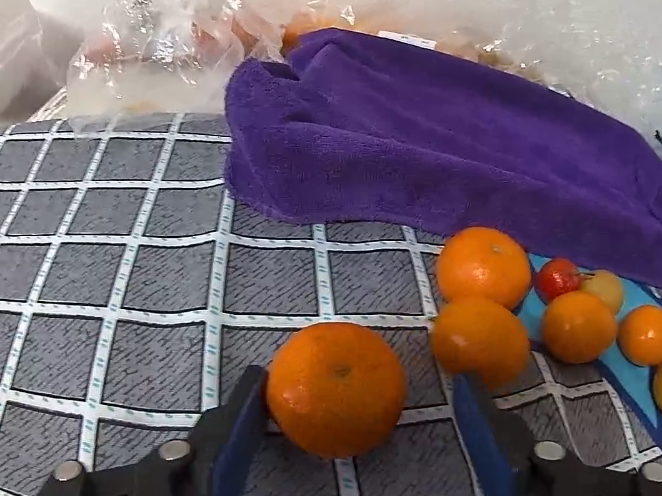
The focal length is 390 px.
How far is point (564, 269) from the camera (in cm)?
16.0
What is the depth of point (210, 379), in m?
0.115
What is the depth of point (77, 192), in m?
0.155
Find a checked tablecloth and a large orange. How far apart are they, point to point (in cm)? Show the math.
Checked tablecloth: at (56, 294), depth ≈ 12.0 cm
Large orange: at (336, 388), depth ≈ 9.4 cm
Offset in the image plane ≈ 11.9 cm
Depth offset = 12.0 − 9.4 = 2.6 cm
Distance = √(offset in the image plane² + depth offset²) = √(11.9² + 2.6²) = 12.2 cm
